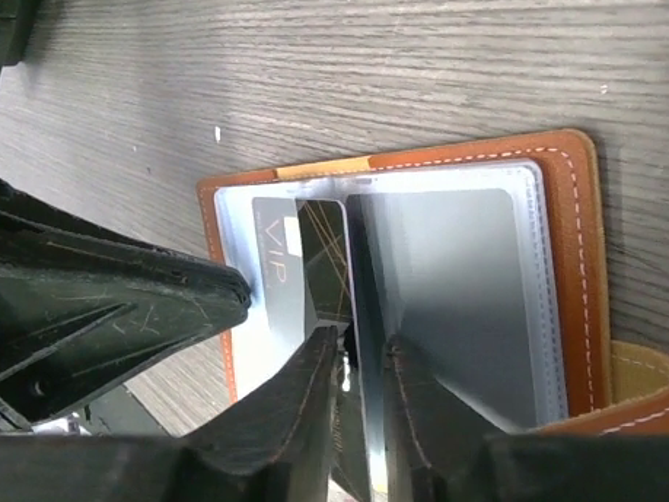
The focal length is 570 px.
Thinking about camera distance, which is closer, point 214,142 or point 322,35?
point 322,35

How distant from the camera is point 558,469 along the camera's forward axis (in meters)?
0.03

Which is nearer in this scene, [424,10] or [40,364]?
[424,10]

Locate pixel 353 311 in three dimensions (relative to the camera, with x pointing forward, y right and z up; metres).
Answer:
(0.153, 0.005, -0.016)

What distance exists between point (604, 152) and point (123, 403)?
0.38 m

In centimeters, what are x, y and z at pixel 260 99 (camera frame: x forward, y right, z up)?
(18.1, -2.3, 4.7)

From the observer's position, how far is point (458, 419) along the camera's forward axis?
8.5cm

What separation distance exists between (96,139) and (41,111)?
9.5 centimetres

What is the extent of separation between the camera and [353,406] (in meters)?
0.16

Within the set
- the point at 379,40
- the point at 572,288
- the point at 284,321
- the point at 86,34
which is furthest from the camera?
the point at 86,34

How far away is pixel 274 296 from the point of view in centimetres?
19.0

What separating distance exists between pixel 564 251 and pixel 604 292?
0.01 metres

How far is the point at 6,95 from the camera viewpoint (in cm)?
43.0

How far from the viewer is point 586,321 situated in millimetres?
106

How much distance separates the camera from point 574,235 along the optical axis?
0.10 m

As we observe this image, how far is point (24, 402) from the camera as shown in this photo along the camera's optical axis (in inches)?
7.35

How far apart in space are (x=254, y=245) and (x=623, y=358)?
0.12 meters

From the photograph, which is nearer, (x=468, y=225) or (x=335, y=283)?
(x=468, y=225)

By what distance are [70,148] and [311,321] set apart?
24.1cm

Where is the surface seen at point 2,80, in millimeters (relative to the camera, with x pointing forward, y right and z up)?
(425, -237, 121)

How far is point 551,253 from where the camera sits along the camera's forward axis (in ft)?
0.36

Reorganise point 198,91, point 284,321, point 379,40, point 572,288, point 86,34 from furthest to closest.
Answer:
point 86,34 > point 198,91 > point 284,321 > point 379,40 > point 572,288
